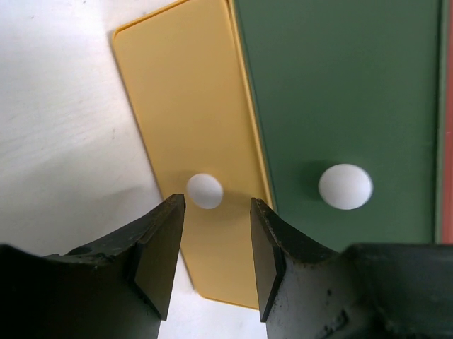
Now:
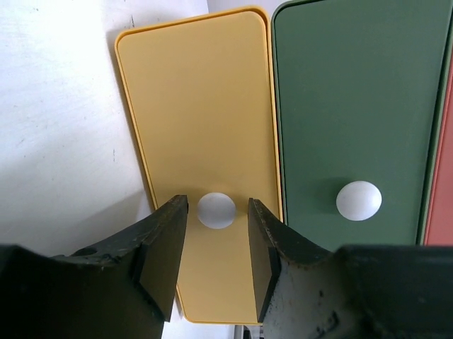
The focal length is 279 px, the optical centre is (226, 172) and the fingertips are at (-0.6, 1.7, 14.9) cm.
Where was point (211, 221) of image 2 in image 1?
[202, 201]
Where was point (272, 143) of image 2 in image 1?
[250, 130]
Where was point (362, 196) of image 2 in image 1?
[348, 181]
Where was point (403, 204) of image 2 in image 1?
[400, 191]
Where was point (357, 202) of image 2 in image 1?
[343, 188]
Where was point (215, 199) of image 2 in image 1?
[203, 179]
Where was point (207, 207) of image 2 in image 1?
[197, 188]
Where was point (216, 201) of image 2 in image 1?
[204, 182]
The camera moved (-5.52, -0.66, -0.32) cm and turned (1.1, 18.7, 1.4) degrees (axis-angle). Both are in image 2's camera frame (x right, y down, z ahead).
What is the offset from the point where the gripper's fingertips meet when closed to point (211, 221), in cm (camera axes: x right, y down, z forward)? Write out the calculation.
Match in image 1: (202, 201)
Lens distortion: small
With the camera's turn undone = (202, 201) rotated by (-1.1, -18.7, -1.4) degrees = (105, 211)
Shift in x = 105 - 211 = -106 px
Pixels from centre = 105 - 226 = -121 px
Depth = (focal length * move right - pixels from centre * move ahead) / shift = (279 * (-5.52) - (-121) * (-0.32)) / (-106) = (-1540.08 - 38.72) / (-106) = -1578.8 / (-106) = 14.9 cm
Right of the camera = (x - centre x) * depth / focal length = (211 - 226) * 14.9 / 279 = -0.8 cm
Down from the camera = (y - centre y) * depth / focal length = (221 - 172) * 14.9 / 279 = 2.6 cm
Offset = (right, down, depth) - fingertips = (-0.8, 2.6, 14.9) - (-0.6, 1.7, 14.9) = (-0.2, 0.9, 0.0) cm
Is that point where the fingertips would close? yes
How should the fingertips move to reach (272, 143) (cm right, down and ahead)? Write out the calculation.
Match in image 1: (250, 130)
Lens distortion: small
With the camera's turn undone = (250, 130) rotated by (-1.1, -18.7, -1.4) degrees = (157, 135)
Shift in x = 157 - 272 = -115 px
Pixels from centre = 157 - 226 = -69 px
Depth = (focal length * move right - pixels from centre * move ahead) / shift = (279 * (-5.52) - (-69) * (-0.32)) / (-115) = (-1540.08 - 22.08) / (-115) = -1562.16 / (-115) = 13.6 cm
Right of the camera = (x - centre x) * depth / focal length = (272 - 226) * 13.6 / 279 = 2.2 cm
Down from the camera = (y - centre y) * depth / focal length = (143 - 172) * 13.6 / 279 = -1.4 cm
Offset = (right, down, depth) - fingertips = (2.2, -1.4, 13.6) - (-0.6, 1.7, 14.9) = (2.8, -3.1, -1.3) cm
Is that point where the fingertips would close? no
